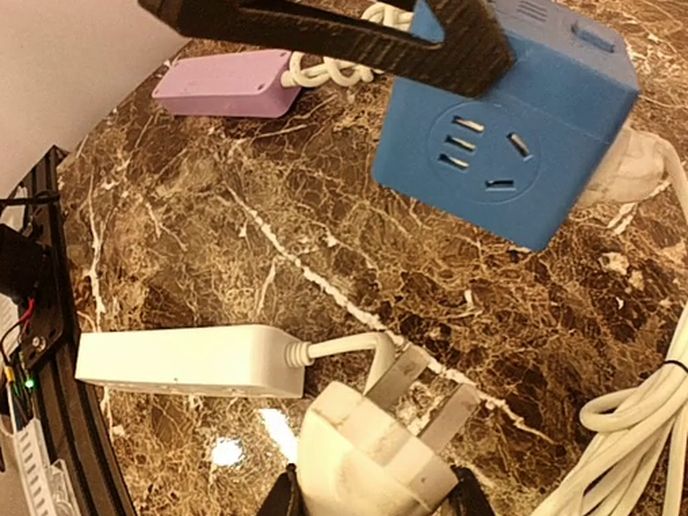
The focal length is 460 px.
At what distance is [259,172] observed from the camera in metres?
0.341

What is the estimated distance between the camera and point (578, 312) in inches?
8.43

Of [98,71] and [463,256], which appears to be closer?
[463,256]

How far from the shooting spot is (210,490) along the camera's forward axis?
249 millimetres

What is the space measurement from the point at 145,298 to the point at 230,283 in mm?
82

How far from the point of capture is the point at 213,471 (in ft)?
0.833

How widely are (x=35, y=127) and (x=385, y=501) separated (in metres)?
0.634

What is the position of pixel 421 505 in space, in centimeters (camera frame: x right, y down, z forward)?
(1.4, 4.5, 7.6)

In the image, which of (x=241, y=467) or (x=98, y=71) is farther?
(x=98, y=71)

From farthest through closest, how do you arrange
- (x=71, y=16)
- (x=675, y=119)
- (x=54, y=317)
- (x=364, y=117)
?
(x=71, y=16)
(x=54, y=317)
(x=364, y=117)
(x=675, y=119)

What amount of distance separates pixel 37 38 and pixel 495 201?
0.566 m

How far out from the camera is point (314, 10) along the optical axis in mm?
99

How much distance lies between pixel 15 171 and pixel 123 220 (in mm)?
309

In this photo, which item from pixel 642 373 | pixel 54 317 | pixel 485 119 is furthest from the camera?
pixel 54 317

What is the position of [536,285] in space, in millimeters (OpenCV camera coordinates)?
(101, 14, 229)

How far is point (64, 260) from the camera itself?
15.97 inches

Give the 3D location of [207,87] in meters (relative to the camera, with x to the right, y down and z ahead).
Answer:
(-0.117, -0.145, 0.368)

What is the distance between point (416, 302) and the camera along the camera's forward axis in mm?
252

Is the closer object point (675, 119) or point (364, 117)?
point (675, 119)

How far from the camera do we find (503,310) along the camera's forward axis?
9.09 inches

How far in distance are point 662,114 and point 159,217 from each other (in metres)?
0.384

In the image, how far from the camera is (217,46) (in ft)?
1.501

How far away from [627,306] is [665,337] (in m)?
0.026
